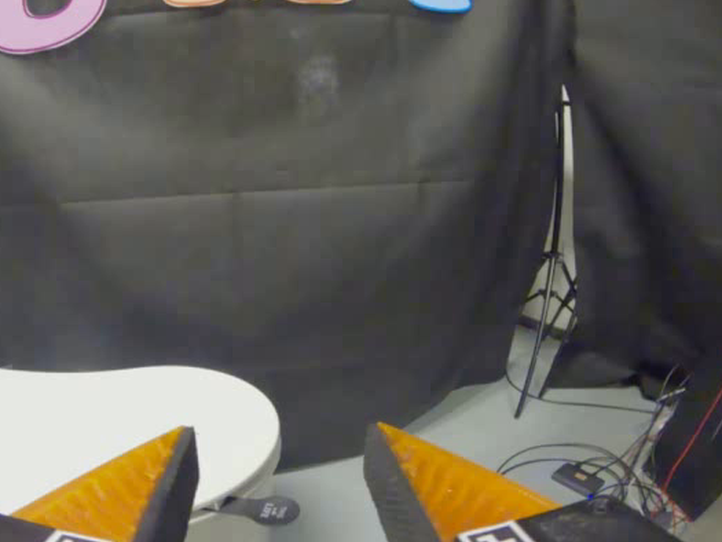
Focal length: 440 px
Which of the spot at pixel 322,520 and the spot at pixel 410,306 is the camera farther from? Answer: the spot at pixel 410,306
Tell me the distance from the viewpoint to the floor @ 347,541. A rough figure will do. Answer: roughly 56 centimetres
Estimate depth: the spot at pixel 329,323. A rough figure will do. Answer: roughly 79 centimetres
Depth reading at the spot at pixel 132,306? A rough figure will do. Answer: roughly 65 centimetres
